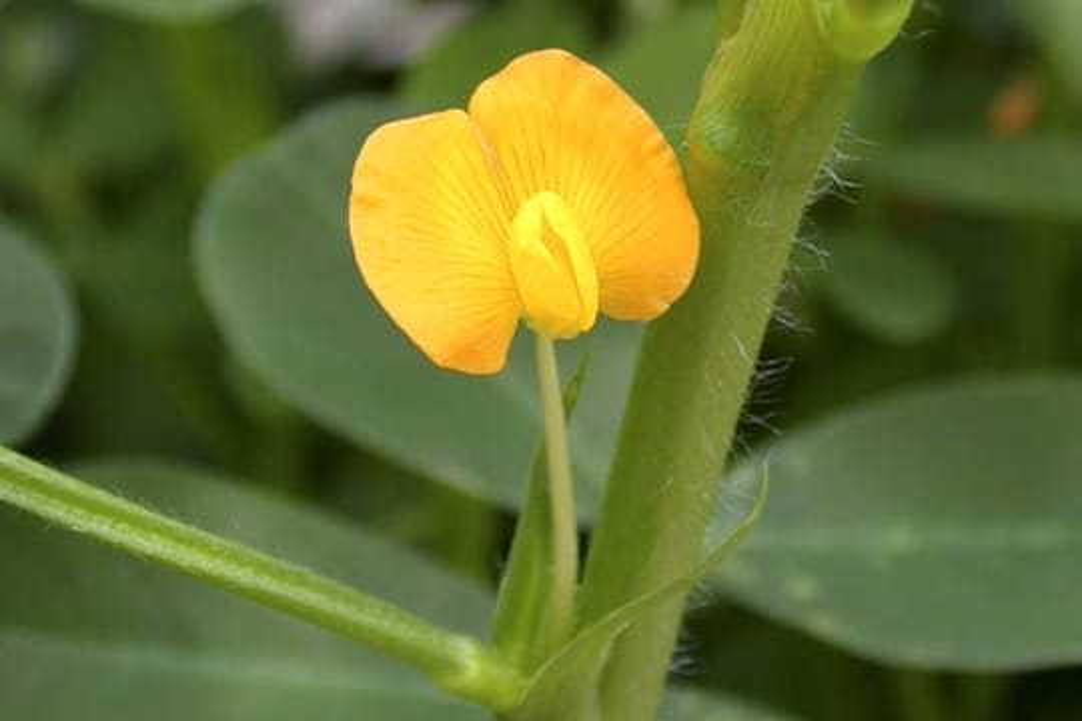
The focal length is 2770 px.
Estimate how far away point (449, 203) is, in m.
0.115
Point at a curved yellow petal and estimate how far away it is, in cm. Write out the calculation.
Position in the image: (596, 175)
Endpoints: (513, 61), (682, 291)
Size in the image = √((682 − 513)² + (291 − 61)²) = 285 px
Actual size ≈ 1.2 cm
Distance from the camera = focal length × actual size ÷ size in the image = 2770 × 1.2 ÷ 285 = 11.7 cm
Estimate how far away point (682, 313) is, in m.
0.120
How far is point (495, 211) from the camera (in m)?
0.116
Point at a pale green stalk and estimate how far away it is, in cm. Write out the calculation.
Position in the image: (558, 497)
Endpoints: (542, 333), (566, 637)
Size in the image = √((566 − 542)² + (637 − 333)²) = 305 px
Actual size ≈ 1.3 cm
Distance from the camera = focal length × actual size ÷ size in the image = 2770 × 1.3 ÷ 305 = 11.8 cm
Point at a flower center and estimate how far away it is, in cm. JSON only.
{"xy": [554, 267], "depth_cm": 11.5}
